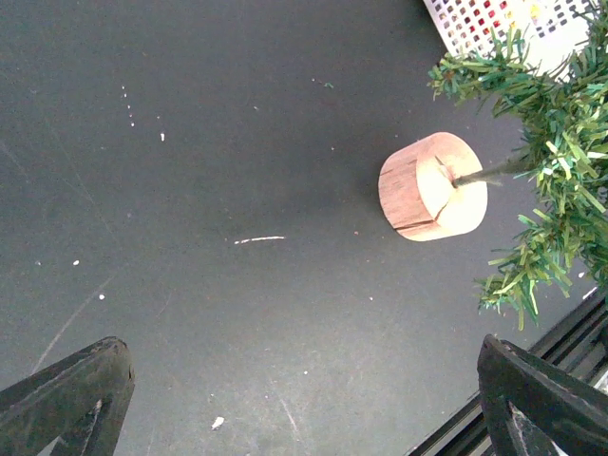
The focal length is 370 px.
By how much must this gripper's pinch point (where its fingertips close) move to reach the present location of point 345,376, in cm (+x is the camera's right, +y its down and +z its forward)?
(3.3, 8.7, 21.0)

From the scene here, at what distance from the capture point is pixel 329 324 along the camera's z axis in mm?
307

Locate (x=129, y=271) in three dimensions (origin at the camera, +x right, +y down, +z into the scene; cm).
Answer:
(-11.4, 2.6, 24.1)

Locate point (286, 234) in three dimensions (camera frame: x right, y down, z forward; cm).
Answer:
(-1.5, 0.3, 30.1)

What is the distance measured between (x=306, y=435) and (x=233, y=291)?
12.4cm

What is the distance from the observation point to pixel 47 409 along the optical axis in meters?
0.065

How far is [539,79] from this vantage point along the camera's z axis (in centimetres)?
18.7

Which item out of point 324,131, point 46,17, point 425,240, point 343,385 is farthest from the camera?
point 425,240

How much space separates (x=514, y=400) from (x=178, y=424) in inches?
8.82

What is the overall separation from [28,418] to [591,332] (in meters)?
0.631

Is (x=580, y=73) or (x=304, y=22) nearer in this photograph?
(x=580, y=73)

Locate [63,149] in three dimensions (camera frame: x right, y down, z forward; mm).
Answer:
(-153, -51, 233)

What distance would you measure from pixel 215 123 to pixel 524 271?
0.752 ft

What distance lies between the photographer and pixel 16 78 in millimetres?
228

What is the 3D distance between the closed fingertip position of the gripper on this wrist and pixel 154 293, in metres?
0.181

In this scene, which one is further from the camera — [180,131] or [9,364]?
[180,131]

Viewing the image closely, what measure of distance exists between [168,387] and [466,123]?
41.4 centimetres

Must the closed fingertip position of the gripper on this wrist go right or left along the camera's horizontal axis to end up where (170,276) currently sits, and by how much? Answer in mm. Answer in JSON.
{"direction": "left", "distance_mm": 92}

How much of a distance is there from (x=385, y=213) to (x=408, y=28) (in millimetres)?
224

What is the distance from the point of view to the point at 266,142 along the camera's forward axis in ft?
1.000

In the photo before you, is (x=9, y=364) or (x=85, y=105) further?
(x=85, y=105)

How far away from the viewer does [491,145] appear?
45.6 cm

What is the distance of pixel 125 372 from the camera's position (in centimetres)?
9.2

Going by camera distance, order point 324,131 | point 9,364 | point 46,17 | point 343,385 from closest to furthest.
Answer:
point 9,364 → point 46,17 → point 343,385 → point 324,131

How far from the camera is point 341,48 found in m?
0.362

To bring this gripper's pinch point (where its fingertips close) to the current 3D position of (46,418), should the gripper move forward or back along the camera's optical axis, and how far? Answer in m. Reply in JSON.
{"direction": "back", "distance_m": 0.031}

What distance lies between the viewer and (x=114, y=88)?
10.00 inches
